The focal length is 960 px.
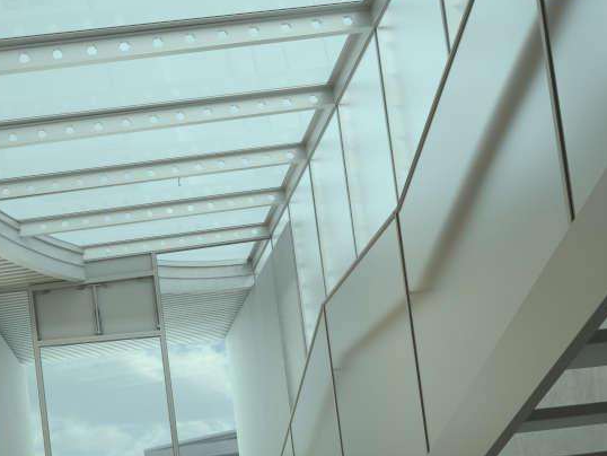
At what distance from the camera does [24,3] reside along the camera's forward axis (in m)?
8.54

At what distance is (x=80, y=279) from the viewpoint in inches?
603

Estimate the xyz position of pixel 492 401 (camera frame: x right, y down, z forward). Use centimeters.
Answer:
(60, 54, 304)

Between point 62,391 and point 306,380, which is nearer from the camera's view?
point 306,380

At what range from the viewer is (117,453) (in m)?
14.7

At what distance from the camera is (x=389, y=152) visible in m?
9.47

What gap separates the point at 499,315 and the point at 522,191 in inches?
16.0

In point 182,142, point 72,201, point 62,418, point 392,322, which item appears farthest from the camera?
point 62,418

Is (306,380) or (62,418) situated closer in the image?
(306,380)

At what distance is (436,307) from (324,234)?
880cm

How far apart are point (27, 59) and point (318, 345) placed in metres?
5.11

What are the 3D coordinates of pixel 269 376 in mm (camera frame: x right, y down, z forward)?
(-555, 2374, 15489)

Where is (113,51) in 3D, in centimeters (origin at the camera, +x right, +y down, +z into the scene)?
(-172, -153, 928)

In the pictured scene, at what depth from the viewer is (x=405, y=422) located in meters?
4.02

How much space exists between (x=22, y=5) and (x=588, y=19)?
6.89 metres

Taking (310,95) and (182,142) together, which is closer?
(310,95)

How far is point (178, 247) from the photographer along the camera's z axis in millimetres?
15869

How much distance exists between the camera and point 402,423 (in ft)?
13.4

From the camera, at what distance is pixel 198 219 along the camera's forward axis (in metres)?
15.4

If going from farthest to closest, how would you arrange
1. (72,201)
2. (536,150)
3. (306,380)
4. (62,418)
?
(62,418) → (72,201) → (306,380) → (536,150)

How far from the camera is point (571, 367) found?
10.2 feet

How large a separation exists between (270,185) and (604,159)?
12.1 meters

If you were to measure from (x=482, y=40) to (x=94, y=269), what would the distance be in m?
13.1
